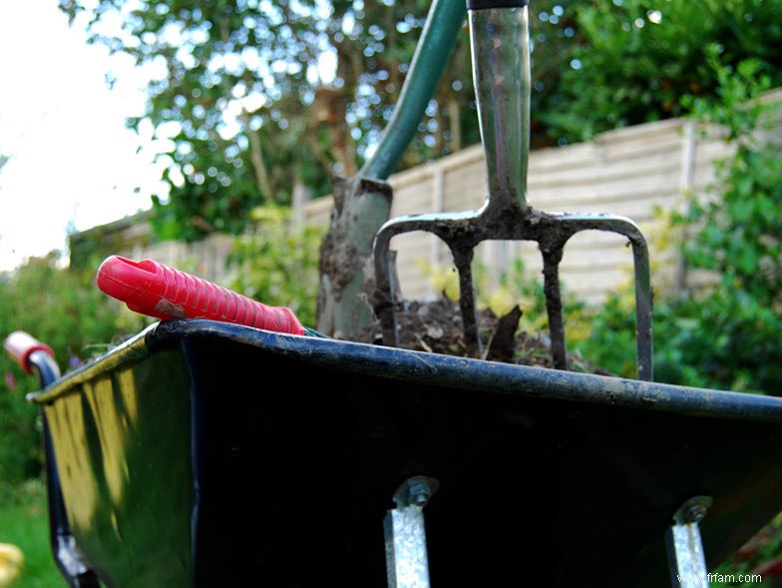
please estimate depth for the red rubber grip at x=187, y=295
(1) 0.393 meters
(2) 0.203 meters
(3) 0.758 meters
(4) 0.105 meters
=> (3) 0.758 meters
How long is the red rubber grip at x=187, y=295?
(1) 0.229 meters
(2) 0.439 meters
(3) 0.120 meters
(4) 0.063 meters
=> (3) 0.120 meters
